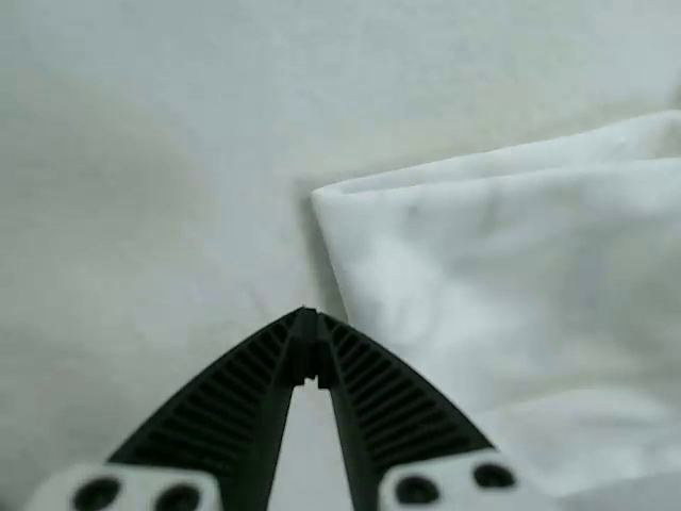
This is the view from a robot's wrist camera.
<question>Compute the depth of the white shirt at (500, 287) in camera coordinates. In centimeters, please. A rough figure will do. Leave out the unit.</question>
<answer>20</answer>
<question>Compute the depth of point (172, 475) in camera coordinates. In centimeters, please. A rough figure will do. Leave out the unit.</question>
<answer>7</answer>
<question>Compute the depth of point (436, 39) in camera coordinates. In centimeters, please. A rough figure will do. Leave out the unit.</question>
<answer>17</answer>
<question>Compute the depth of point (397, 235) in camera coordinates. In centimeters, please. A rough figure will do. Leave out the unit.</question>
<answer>19</answer>
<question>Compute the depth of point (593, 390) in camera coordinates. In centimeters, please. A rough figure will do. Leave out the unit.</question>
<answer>21</answer>
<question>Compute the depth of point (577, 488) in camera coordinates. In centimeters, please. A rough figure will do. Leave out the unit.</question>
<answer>23</answer>
